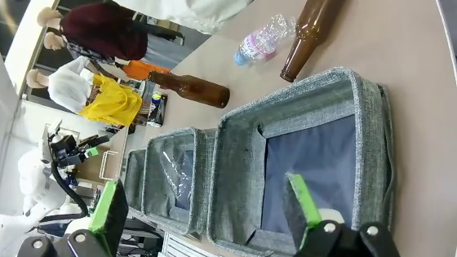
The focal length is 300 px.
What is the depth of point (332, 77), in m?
0.31
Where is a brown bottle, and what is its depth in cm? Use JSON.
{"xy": [325, 1], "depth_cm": 41.3}
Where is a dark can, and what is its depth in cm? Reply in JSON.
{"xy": [158, 101], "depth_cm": 113.1}
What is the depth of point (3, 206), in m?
4.46
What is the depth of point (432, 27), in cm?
26.9
